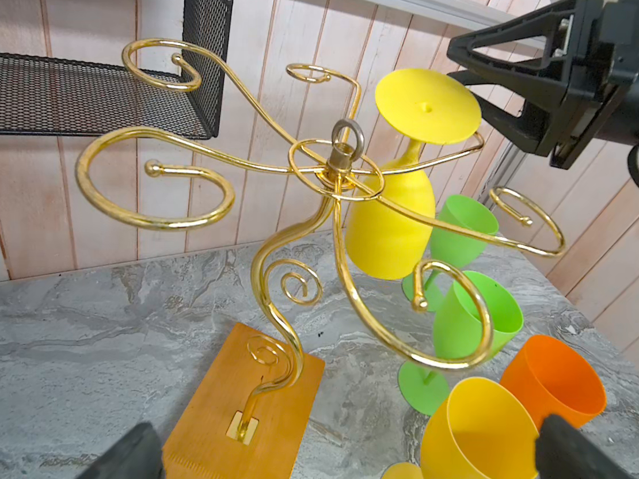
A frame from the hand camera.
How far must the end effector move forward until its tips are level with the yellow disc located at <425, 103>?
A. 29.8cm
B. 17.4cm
B
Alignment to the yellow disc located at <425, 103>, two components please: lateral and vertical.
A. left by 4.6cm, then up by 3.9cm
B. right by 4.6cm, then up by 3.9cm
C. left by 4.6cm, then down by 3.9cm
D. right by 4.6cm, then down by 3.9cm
B
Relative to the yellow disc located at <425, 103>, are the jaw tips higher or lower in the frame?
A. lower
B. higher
A
